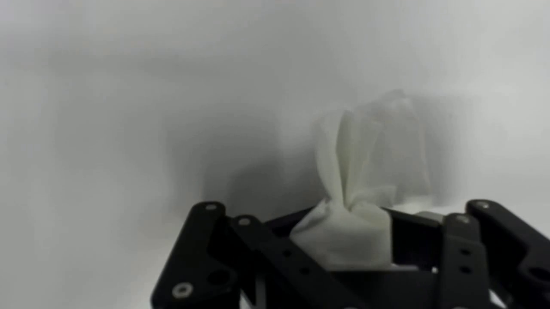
distance the napkin at pixel [350, 243] and the surface at [343, 273]

17 millimeters

How far away does the napkin at pixel [350, 243] sit from the point where this was shot?
A) 105 millimeters
B) 198 millimeters
C) 56 millimeters

A

Measure the surface at [438, 168] to the surface at [357, 201], straight line.
A) 35 millimeters
B) 80 millimeters
C) 52 millimeters
D) 23 millimeters

C

If you measured straight from the surface at [139, 226] to the surface at [474, 44] with a ruler, what would you get?
A) 184 millimeters
B) 377 millimeters

A

Camera-wise, the surface at [343, 273] or the surface at [438, 168], which is closer?
A) the surface at [343, 273]
B) the surface at [438, 168]

A

What is the direct line distance between the surface at [115, 283] and the surface at [108, 255]?
A) 14 millimeters
B) 26 millimeters

A

How far does the surface at [474, 44] lie from the point of view of this shot?
A) 56 millimeters
B) 256 millimeters
C) 93 millimeters
D) 155 millimeters

D

How far back from the lens is the surface at [139, 226]?
A) 68 millimeters
B) 148 millimeters

B

